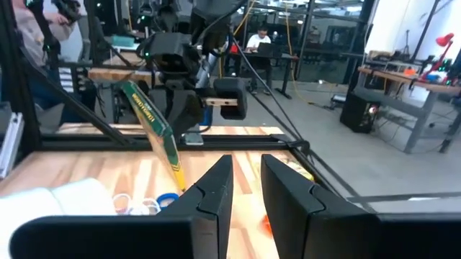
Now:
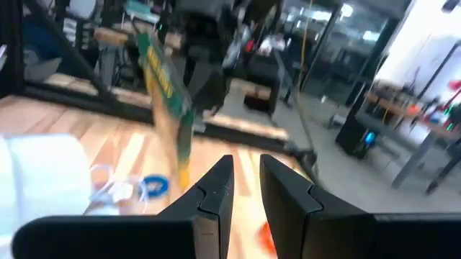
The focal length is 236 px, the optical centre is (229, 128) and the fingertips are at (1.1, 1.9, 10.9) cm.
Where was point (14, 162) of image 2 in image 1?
[61, 207]
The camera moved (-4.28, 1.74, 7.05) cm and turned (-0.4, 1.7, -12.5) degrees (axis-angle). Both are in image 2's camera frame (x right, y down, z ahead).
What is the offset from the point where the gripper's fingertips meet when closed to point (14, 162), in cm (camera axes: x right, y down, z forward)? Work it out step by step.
In image 1: (61, 207)
Lens distortion: small, but there's too little parallax to triangulate reliably
Depth by eye: about 17.5 cm
Right of the camera: about -16.2 cm
Down from the camera: about 2.6 cm
From the fingertips = (right, down, depth) - fingertips = (-16.2, 2.6, 17.5) - (1.1, 1.9, 10.9) = (-17.3, 0.7, 6.6) cm
Would the fingertips close on that exact spot? no
